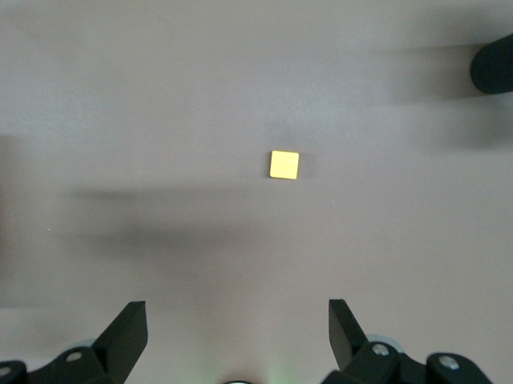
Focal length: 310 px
[request] If the image were rotated 180 degrees in its own plane, which side of the black ribbed cylinder located at 492,63 would the yellow block located at 284,162 be on, right or left?
[reply] Right
[request] If the black ribbed cylinder located at 492,63 and the yellow block located at 284,162 exchange spots in this image, where does the black ribbed cylinder located at 492,63 sit relative to the yellow block located at 284,162, right or left?
[reply] Left
